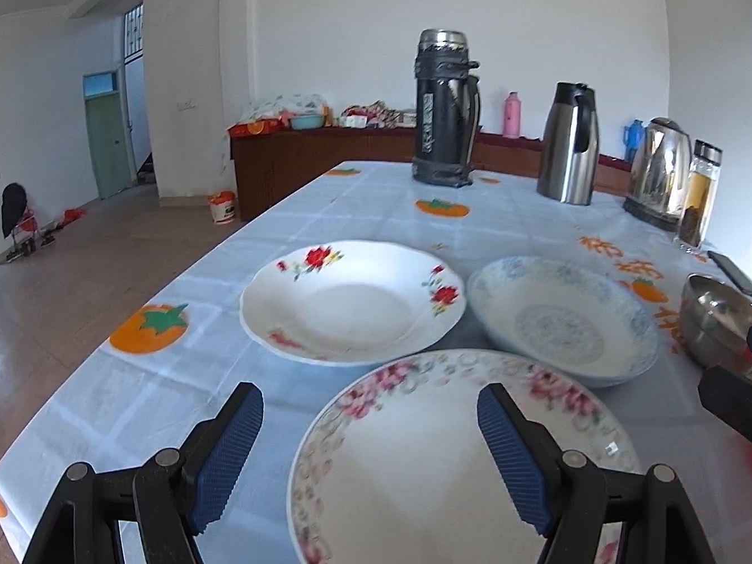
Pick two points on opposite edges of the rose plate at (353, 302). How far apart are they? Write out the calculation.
Real size ~ 17.3 cm
Edges: (239, 303), (466, 303)
Size in the image = 466 - 239 = 227 px
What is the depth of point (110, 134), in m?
4.105
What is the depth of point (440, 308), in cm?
25.9
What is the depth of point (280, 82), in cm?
254.8
